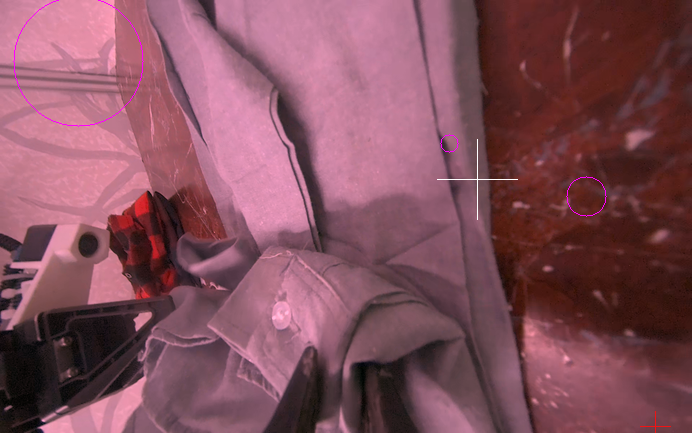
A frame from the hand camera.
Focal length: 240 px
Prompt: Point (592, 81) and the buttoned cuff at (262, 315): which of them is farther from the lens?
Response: the buttoned cuff at (262, 315)

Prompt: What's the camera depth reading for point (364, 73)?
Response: 97 mm

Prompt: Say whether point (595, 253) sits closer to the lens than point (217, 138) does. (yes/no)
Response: yes

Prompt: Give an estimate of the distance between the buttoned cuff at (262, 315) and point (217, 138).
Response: 112 mm

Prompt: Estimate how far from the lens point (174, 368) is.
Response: 131 mm

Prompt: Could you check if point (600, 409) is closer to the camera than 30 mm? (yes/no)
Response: no

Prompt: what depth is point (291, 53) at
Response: 118 mm

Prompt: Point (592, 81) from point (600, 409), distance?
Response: 98 mm

